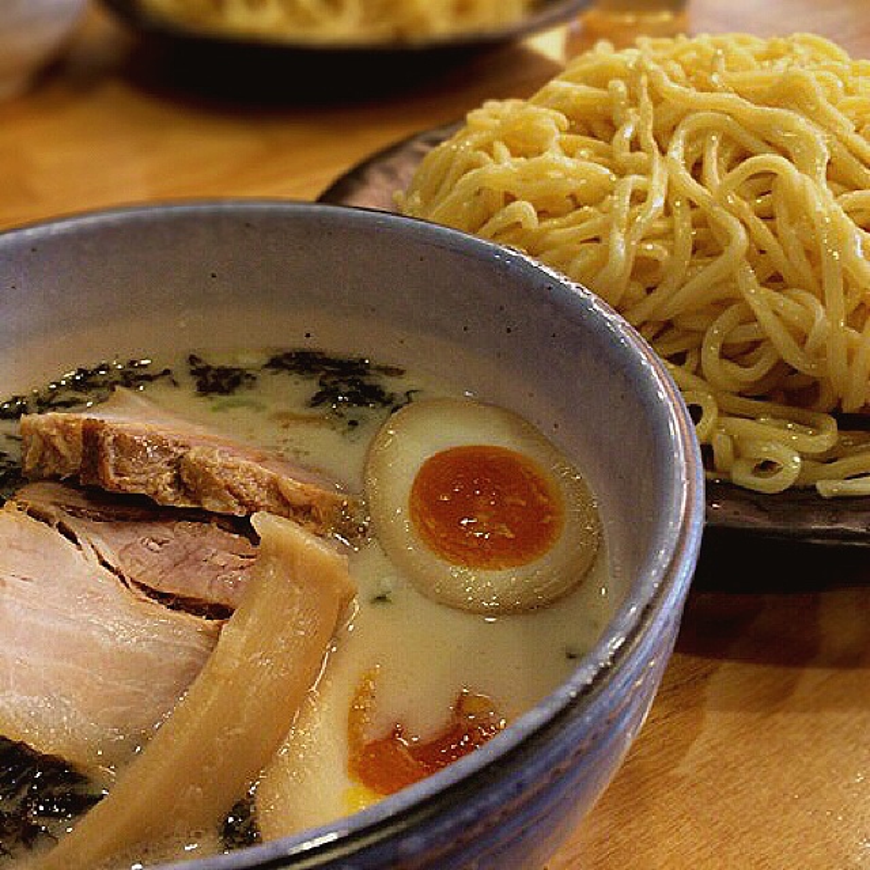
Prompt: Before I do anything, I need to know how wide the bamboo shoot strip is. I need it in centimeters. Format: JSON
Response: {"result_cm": 1.9}

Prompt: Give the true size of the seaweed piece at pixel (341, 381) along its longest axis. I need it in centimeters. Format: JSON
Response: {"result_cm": 3.4}

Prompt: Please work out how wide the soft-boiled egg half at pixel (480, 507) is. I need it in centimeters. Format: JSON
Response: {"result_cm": 4.1}

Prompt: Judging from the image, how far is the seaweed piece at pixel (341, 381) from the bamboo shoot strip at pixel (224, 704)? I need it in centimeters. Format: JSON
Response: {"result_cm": 11.9}

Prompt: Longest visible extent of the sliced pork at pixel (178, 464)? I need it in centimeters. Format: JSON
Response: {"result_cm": 7.2}

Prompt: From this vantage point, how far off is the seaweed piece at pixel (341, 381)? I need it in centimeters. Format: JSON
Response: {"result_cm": 43.6}

